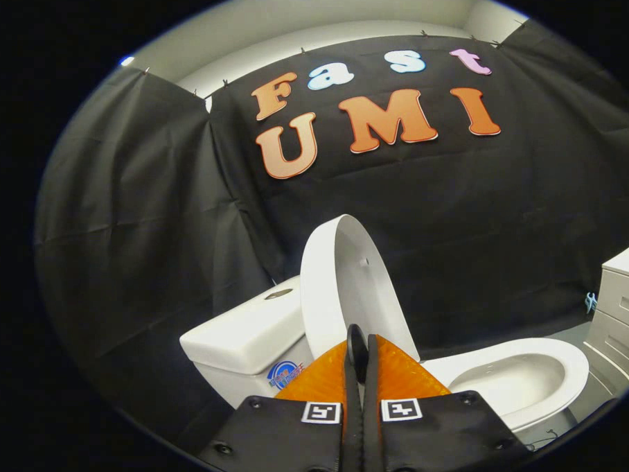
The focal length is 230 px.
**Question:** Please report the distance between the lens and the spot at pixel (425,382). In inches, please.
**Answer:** 2.9 inches

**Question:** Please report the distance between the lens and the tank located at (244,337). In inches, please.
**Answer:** 9.9 inches

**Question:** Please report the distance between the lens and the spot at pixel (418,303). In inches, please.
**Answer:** 39.6 inches

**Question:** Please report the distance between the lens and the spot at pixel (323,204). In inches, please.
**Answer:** 44.0 inches

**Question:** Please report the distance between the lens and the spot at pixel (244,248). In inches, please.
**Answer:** 51.8 inches

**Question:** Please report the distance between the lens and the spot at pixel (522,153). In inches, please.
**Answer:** 27.0 inches

